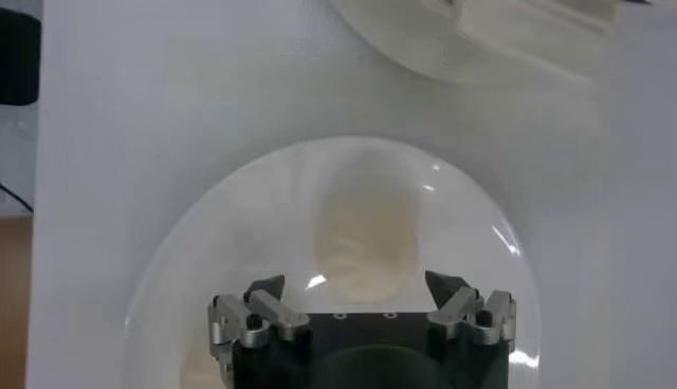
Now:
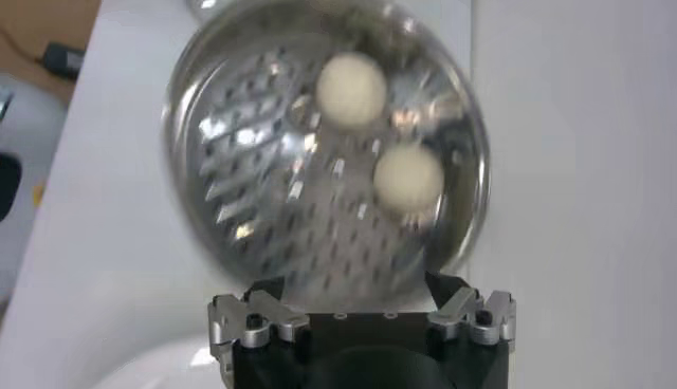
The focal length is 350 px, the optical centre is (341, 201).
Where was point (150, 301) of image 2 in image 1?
[251, 101]
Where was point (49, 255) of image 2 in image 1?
[81, 24]
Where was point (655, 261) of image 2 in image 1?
out of view
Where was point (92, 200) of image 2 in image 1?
out of view
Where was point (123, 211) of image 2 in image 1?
out of view
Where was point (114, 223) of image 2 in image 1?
out of view
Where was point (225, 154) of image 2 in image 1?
out of view
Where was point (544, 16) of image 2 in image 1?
out of view
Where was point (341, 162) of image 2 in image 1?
out of view
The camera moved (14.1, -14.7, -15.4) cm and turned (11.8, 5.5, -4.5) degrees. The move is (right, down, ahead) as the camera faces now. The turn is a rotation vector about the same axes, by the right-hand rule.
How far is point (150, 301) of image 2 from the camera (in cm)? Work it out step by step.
Same point in image 1: (251, 101)
Lens distortion: small
With the camera's turn undone = (251, 101) rotated by (-11.8, -5.5, 4.5) degrees = (224, 166)
Parallax in y = 166 - 301 = -135 px
Pixels from centre = 166 - 201 = -35 px
Depth = (focal length * move down - pixels from centre * move ahead) / parallax = (350 * (-14.7) - (-35) * (-15.4)) / (-135) = (-5145 - 539) / (-135) = -5684 / (-135) = 42.1 cm
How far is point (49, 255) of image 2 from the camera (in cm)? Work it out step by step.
Same point in image 1: (81, 24)
Lens distortion: small
With the camera's turn undone = (81, 24) rotated by (-11.8, -5.5, 4.5) degrees = (63, 77)
Parallax in y = 77 - 255 = -178 px
Pixels from centre = 77 - 201 = -124 px
Depth = (focal length * move down - pixels from centre * move ahead) / parallax = (350 * (-14.7) - (-124) * (-15.4)) / (-178) = (-5145 - 1909.6) / (-178) = -7054.6 / (-178) = 39.6 cm
